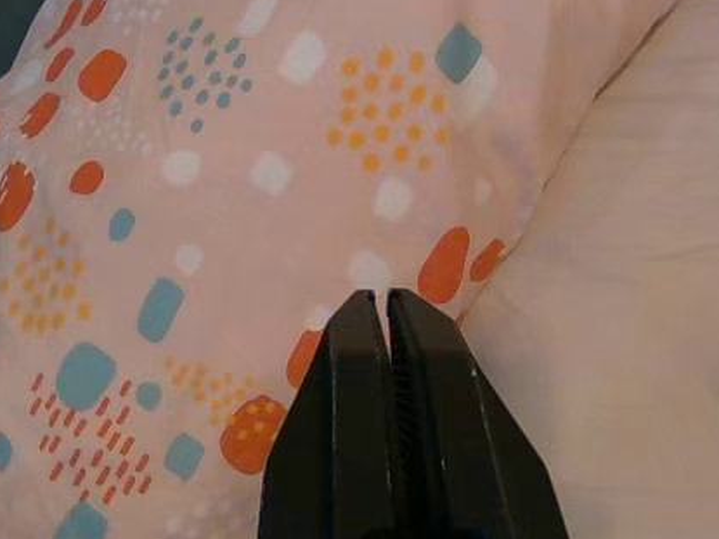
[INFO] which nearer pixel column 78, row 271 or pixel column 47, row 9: pixel column 78, row 271
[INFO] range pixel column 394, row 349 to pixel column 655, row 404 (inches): 10.3
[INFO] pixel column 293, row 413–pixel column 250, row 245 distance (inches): 9.1
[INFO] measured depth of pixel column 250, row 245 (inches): 12.2
